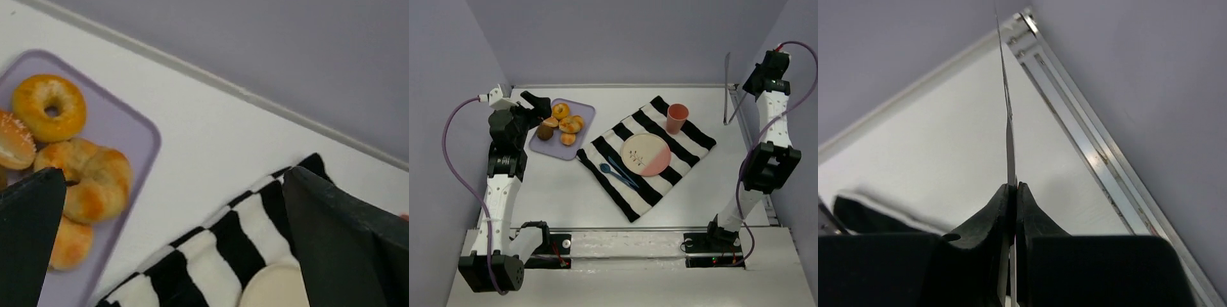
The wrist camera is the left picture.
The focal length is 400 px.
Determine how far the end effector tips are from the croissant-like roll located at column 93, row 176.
0.306 m
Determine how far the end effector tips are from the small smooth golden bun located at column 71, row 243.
0.298 m
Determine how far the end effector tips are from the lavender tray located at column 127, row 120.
0.419 m
